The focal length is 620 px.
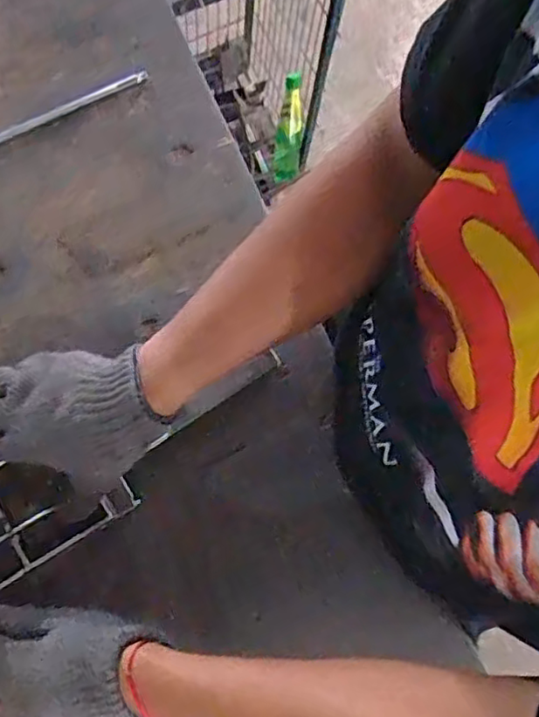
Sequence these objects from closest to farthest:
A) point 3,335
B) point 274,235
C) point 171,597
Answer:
point 274,235 < point 171,597 < point 3,335

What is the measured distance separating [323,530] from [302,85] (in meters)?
1.127

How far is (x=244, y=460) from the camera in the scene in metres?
0.549

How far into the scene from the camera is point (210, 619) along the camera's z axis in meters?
0.497

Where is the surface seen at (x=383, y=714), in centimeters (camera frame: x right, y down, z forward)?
(6.5, 20.5, 34.8)

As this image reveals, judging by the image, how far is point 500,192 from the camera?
26.5 centimetres

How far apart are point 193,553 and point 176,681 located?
5.37 inches

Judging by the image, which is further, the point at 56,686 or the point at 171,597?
the point at 171,597

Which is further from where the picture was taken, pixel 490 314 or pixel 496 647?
pixel 496 647

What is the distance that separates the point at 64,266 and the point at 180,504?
0.263 metres

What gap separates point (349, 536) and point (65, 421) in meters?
0.260

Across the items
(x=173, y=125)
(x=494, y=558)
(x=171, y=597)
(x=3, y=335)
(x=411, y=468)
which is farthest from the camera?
(x=173, y=125)

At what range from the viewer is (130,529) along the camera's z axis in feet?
1.673

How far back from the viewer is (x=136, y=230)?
0.617 metres

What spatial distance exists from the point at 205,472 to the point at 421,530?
0.230 m

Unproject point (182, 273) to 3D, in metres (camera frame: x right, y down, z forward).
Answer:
(-0.087, -0.082, 0.608)

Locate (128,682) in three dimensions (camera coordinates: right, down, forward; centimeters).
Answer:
(-9.5, 21.9, 39.3)

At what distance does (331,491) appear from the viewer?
546 mm

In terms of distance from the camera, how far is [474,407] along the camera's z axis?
0.318 m

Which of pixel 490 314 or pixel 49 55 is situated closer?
pixel 490 314

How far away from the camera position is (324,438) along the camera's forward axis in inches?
21.95

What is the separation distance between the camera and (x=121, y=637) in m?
0.415

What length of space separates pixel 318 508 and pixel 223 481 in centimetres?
8.7
